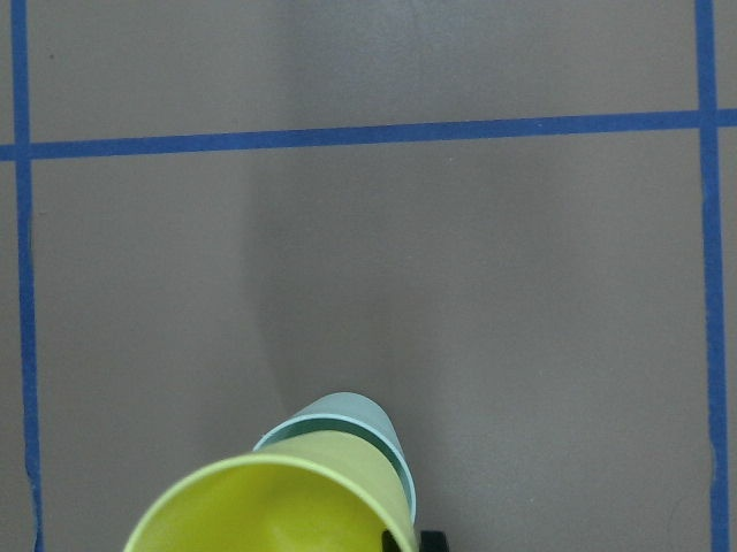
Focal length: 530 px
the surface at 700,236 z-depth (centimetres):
30
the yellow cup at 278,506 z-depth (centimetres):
21
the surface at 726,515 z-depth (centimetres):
30
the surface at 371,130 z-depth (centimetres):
31
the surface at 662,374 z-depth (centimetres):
30
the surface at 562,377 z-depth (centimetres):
31
